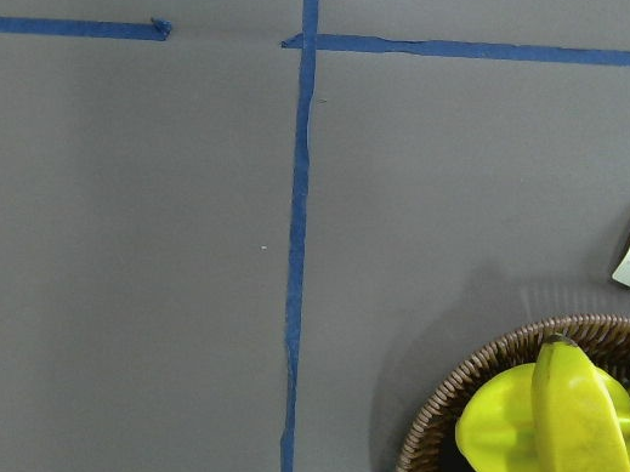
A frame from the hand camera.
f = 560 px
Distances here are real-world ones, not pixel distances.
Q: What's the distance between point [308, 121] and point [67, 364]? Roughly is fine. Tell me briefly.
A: Just about 22 cm.
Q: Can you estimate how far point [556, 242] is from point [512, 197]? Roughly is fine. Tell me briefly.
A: approx 4 cm
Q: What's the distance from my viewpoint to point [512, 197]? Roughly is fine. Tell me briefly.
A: Approximately 36 cm.
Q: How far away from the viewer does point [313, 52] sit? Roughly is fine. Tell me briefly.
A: Roughly 35 cm from the viewpoint.
